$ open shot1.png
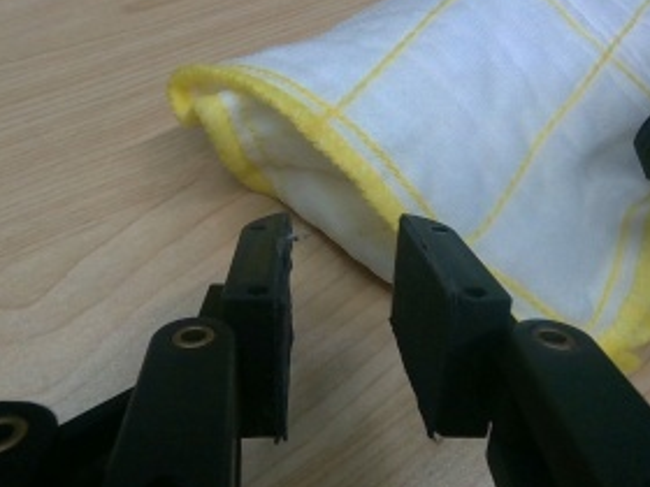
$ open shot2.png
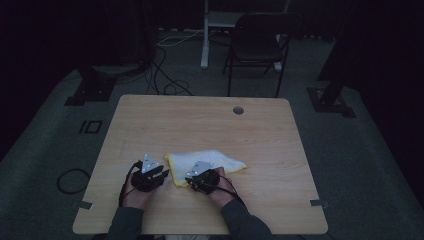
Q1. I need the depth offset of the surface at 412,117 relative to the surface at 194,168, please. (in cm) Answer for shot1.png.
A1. -3.1 cm

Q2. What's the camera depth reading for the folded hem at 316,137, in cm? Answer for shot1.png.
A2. 11.1 cm

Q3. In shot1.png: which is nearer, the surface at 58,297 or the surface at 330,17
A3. the surface at 58,297

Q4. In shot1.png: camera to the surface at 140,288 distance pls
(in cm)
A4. 13.7 cm

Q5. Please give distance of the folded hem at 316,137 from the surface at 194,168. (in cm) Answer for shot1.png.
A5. 6.3 cm

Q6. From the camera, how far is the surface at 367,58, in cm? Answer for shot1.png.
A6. 12.0 cm

